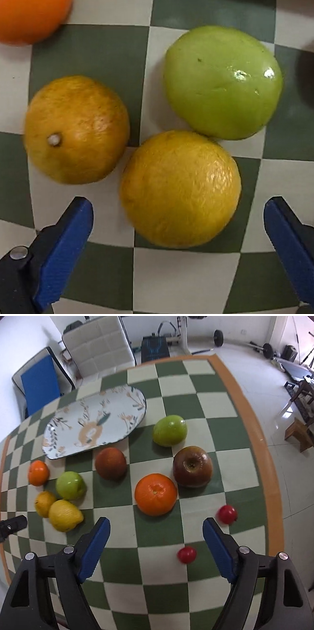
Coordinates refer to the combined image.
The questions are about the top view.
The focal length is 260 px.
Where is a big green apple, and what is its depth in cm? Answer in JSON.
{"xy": [223, 83], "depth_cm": 9.7}
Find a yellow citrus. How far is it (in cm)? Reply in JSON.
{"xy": [180, 188], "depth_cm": 9.9}
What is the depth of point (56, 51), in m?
0.130
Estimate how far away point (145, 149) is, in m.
0.111
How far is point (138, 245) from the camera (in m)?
0.149
